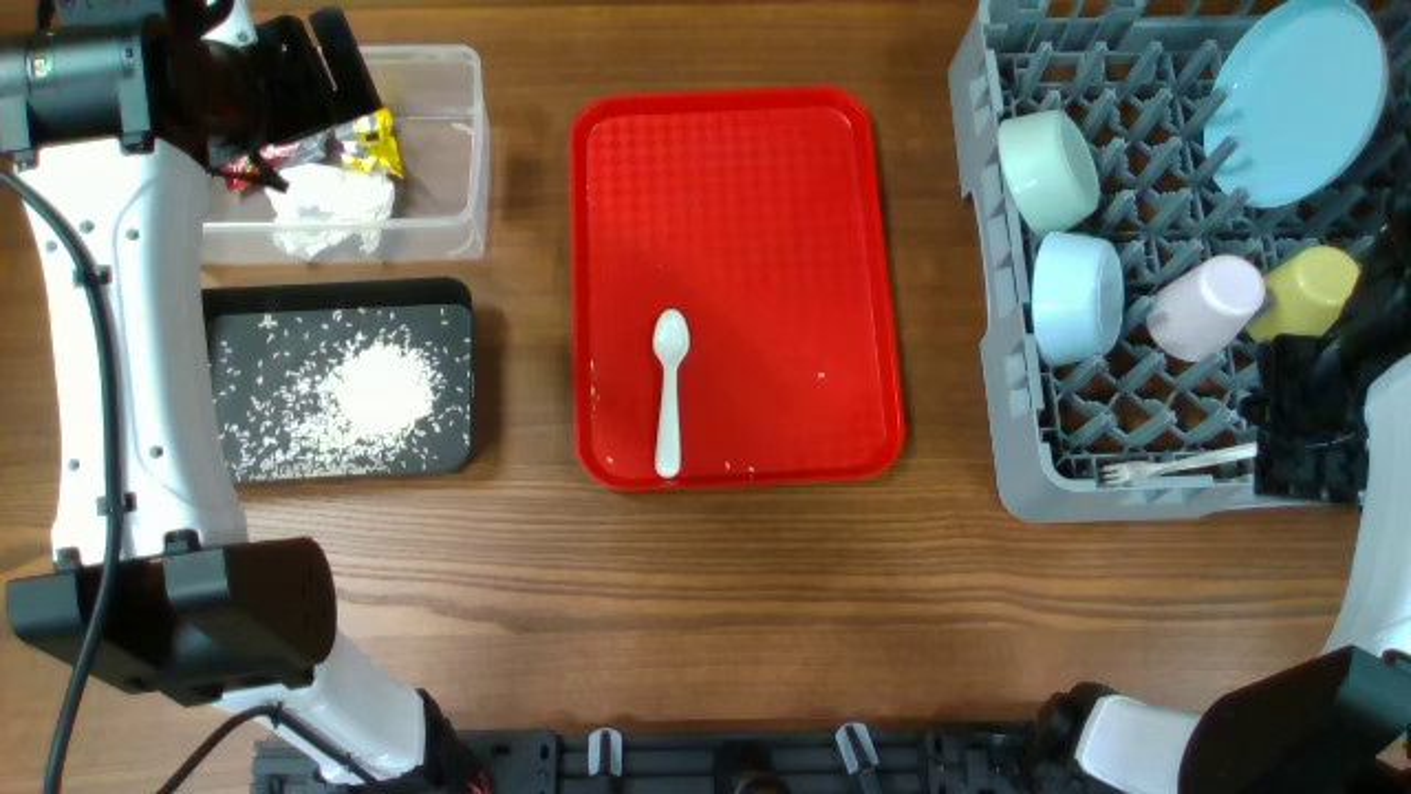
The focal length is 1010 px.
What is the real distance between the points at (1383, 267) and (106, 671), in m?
0.71
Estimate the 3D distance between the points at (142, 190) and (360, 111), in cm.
22.2
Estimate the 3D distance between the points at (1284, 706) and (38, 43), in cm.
60.4
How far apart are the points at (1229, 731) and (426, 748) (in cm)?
48.8
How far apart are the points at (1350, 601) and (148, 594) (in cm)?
55.3
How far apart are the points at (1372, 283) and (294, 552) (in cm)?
56.9
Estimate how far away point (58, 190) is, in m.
0.42
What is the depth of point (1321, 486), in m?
0.67
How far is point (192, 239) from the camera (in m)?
0.46
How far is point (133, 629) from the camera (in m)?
0.46
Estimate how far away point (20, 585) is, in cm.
40.5
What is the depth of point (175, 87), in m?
0.45
